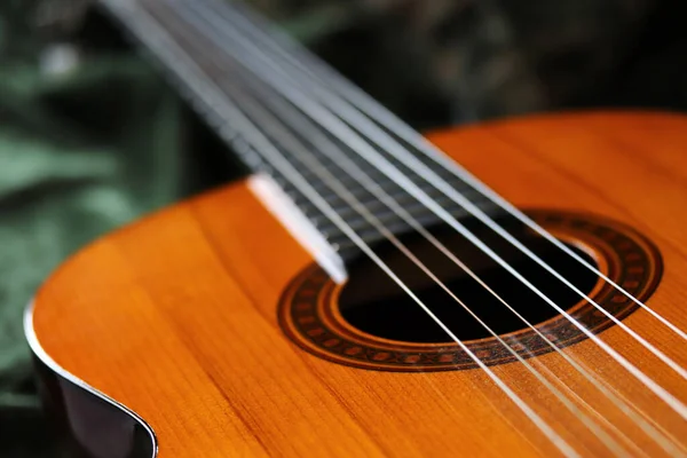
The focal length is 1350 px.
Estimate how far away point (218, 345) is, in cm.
44.1
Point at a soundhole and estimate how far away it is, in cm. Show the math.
Position in the image: (467, 303)
Edge pixels: (282, 328), (660, 262)
Span in the image = √((660 - 282)² + (328 - 262)²) = 384 px
Actual span ≈ 12.5 cm
Distance = focal length · actual span / span in the image = 1350 · 12.5 / 384 = 43.9 cm
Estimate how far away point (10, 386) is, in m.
0.507
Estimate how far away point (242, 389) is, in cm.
41.3
